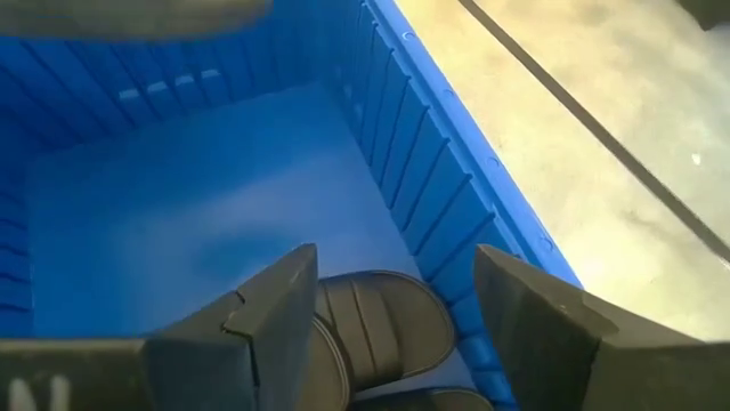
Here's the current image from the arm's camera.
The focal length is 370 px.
- From fingertips to the slide at x=376, y=314, what's the distance? Tell me briefly.
- 0.237 metres from the fingertips.
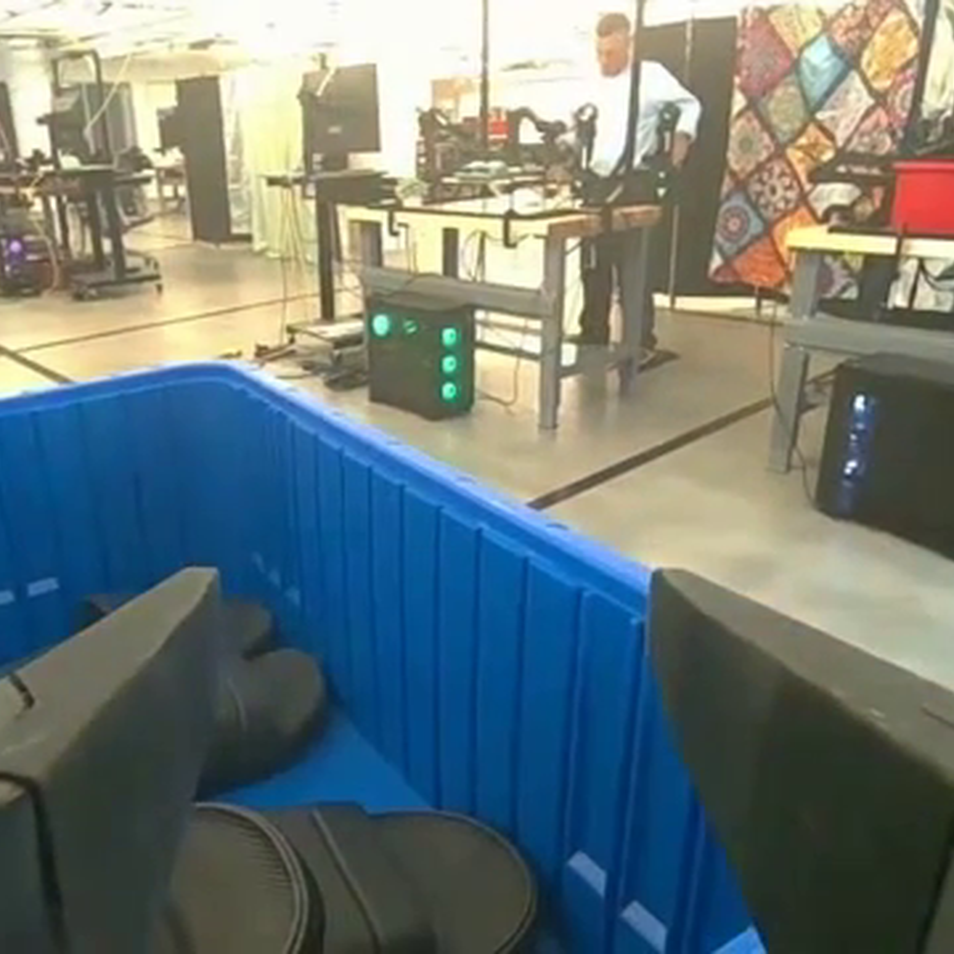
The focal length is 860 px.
- From fingertips to the bin at x=393, y=584, what's the distance? Tell me briefly.
- 0.346 metres from the fingertips.
